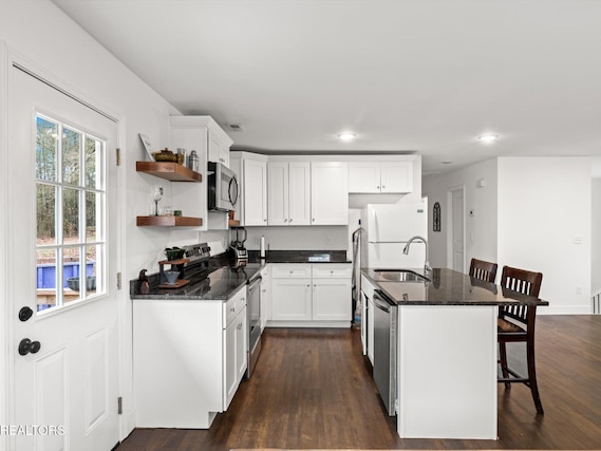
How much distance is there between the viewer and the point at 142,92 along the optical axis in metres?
2.56

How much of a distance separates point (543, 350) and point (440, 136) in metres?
2.54

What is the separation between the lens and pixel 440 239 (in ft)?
23.6

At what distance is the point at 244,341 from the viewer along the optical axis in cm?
297

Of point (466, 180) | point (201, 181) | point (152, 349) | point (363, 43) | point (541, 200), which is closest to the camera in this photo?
point (363, 43)

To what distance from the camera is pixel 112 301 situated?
2.18 meters

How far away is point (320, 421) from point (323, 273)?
2295mm

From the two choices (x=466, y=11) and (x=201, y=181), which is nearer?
(x=466, y=11)

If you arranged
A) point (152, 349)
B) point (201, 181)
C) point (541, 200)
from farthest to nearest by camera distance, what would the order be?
1. point (541, 200)
2. point (201, 181)
3. point (152, 349)

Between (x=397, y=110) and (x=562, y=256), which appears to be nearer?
(x=397, y=110)

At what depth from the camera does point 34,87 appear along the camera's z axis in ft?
5.19

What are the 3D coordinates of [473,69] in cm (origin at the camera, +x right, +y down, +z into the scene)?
(112, -101, 232)

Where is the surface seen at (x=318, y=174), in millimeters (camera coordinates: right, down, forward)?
(243, -680, 4883)

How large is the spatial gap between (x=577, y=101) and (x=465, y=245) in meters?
3.65

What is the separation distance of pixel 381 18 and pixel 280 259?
3.76 m

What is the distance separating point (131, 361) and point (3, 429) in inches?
37.2

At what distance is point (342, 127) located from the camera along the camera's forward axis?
12.2 ft

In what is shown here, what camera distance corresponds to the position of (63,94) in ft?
5.82

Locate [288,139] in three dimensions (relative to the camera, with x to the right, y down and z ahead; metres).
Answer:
(-0.13, -1.01, 4.29)

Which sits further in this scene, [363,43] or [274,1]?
[363,43]

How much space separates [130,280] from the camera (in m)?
2.34

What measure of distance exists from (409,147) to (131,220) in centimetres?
353

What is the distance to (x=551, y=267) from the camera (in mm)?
5358
